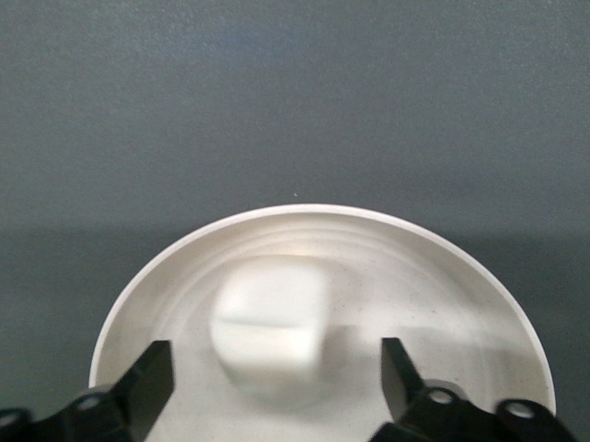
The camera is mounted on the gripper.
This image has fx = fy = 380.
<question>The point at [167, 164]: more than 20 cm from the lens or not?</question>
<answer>No.</answer>
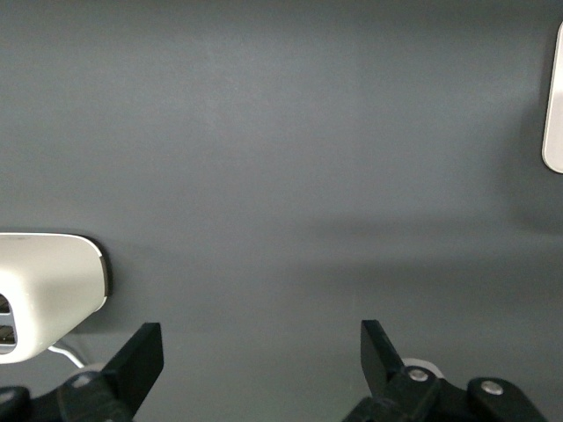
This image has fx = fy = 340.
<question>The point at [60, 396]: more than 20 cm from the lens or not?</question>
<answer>No.</answer>
